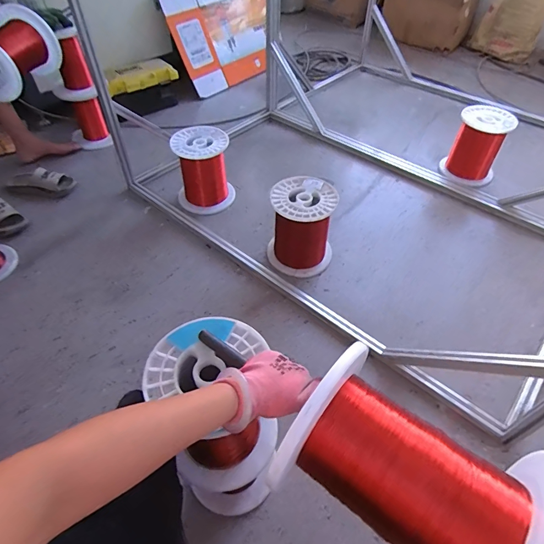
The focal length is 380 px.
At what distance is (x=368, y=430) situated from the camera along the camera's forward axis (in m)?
0.40

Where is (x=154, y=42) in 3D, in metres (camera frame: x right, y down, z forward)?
(-0.572, -1.122, 1.868)

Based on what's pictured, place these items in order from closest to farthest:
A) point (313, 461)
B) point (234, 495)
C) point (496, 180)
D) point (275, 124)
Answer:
point (313, 461) < point (234, 495) < point (496, 180) < point (275, 124)

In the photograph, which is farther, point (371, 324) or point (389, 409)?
point (371, 324)

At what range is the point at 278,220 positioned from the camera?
1.13 metres

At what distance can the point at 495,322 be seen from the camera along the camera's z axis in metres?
1.11

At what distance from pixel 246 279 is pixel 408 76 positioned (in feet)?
5.41

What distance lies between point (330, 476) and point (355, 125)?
1.75 m

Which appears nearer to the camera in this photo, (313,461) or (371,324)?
(313,461)

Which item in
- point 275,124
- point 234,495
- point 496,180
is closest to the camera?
point 234,495

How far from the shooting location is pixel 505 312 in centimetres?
113.9

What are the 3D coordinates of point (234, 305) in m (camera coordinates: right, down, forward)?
(-0.112, 0.099, 1.134)

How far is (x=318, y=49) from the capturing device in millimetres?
2377

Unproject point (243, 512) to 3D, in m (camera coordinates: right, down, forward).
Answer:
(-0.059, 0.489, 0.775)

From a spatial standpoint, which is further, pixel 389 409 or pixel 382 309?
pixel 382 309

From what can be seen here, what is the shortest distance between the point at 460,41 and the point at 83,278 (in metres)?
2.52

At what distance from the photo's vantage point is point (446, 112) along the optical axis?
6.224 ft

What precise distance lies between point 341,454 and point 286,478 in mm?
491

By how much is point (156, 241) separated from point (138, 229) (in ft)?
0.27

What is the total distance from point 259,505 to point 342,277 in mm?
677

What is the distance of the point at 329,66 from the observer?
7.271 ft

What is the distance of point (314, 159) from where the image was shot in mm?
1620

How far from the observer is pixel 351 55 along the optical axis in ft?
7.53
